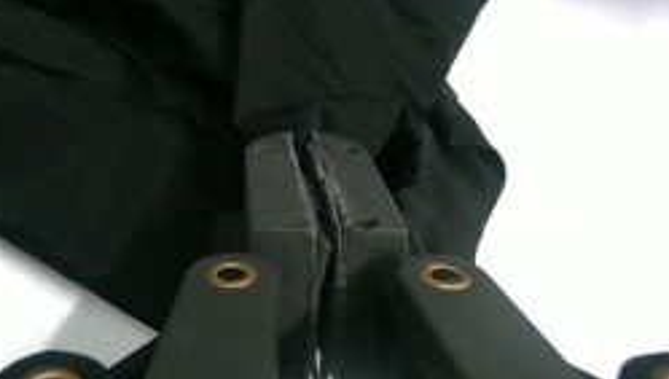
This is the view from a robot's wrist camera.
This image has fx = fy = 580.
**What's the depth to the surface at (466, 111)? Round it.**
0.17 m

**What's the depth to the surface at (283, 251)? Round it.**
0.08 m

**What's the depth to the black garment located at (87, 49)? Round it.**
0.13 m

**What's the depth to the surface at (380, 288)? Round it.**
0.08 m

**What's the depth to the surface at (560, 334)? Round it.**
0.15 m

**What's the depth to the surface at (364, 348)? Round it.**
0.08 m

